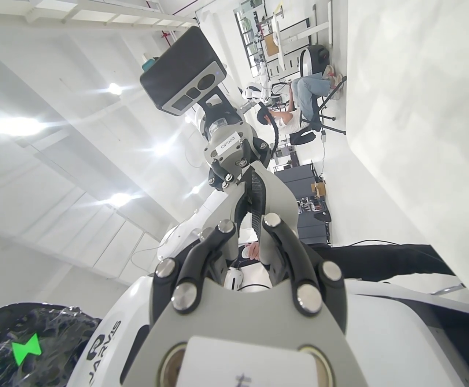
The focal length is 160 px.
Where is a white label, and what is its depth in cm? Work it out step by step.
Location: (212, 362)
Endpoints: (183, 361), (314, 361)
Size in the image = 314 − 183 = 131 px
Real size ≈ 3.7 cm
Distance from the camera = focal length × real size / size in the image = 160 × 3.7 / 131 = 4.5 cm
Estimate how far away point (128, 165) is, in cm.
392.6
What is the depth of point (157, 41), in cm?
504.3
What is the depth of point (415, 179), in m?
0.23
